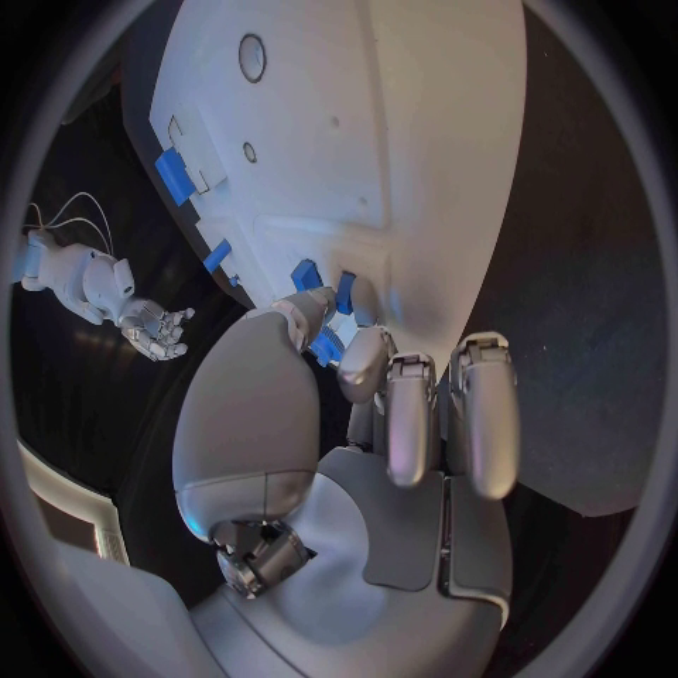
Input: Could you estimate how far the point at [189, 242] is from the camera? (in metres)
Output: It's roughly 0.462 m from the lens.
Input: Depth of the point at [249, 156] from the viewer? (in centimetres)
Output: Maybe 9.5 cm.
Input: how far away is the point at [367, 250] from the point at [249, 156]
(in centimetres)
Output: Straight line: 9.6 cm.
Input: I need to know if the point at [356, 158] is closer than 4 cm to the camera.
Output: nope
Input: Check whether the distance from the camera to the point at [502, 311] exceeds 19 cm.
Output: nope
